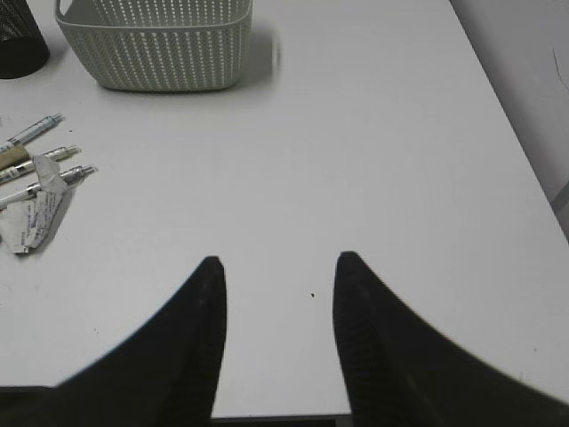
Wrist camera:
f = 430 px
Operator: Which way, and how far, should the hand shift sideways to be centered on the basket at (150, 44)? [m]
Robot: 0.129 m left
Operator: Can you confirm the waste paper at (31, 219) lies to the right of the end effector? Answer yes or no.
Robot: no
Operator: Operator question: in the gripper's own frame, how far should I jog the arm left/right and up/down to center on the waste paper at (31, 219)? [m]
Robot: 0.222 m left, then 0.109 m down
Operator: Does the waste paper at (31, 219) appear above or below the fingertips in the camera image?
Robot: above
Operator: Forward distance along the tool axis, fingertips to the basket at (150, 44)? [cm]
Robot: 38.1 cm
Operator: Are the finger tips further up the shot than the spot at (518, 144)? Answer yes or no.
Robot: no
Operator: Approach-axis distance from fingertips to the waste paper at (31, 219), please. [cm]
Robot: 25.9 cm
